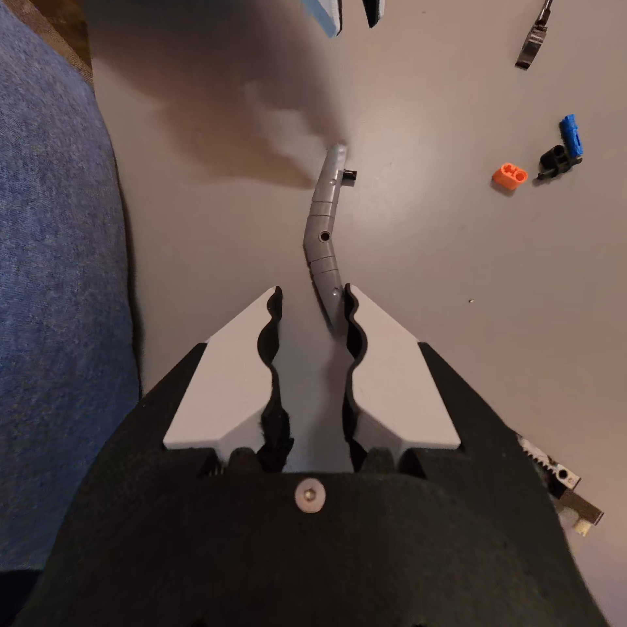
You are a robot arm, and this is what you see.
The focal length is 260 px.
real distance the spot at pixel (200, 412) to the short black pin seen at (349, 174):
6 inches
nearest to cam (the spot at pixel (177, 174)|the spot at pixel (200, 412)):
the spot at pixel (200, 412)
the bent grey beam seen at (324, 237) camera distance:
6 inches
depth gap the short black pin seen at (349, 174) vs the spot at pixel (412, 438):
4 inches
